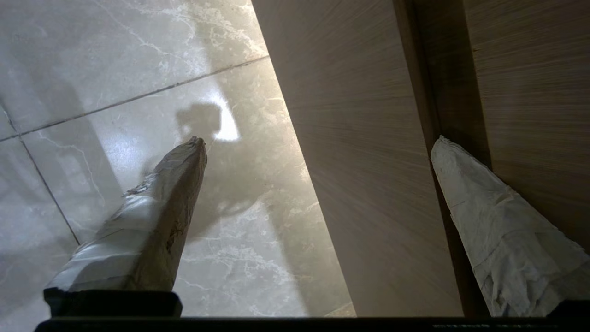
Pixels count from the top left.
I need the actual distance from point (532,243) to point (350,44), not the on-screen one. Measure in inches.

roughly 5 inches

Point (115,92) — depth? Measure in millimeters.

roughly 513 millimeters

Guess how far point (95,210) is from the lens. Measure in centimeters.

roughly 53 centimeters

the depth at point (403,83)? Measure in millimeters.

roughly 124 millimeters

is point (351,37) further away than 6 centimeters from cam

yes

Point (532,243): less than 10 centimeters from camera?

yes

